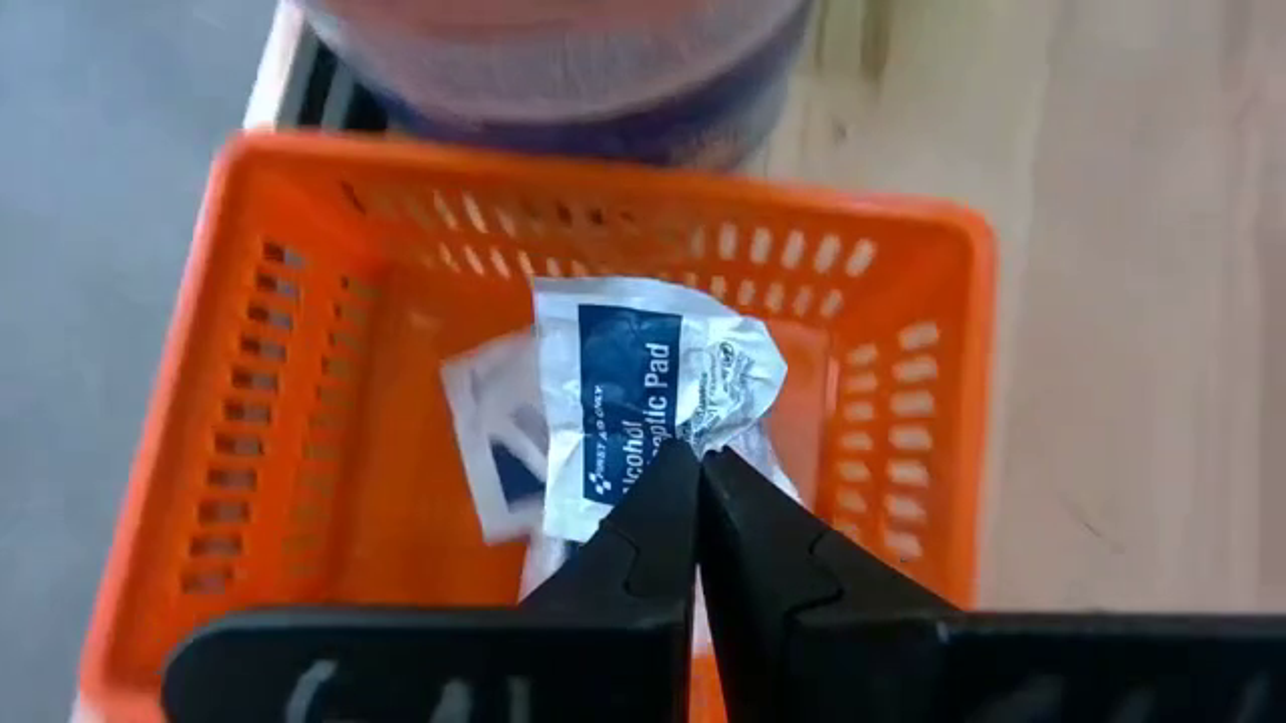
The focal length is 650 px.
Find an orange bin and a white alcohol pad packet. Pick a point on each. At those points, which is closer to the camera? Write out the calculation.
Orange bin: pixel (372, 248), depth ≈ 16.1 cm
White alcohol pad packet: pixel (664, 368), depth ≈ 10.5 cm
Depths: 10.5 < 16.1
Closer: white alcohol pad packet
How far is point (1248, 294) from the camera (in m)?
0.169
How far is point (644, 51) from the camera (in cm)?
9.7
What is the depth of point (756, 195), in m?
0.123
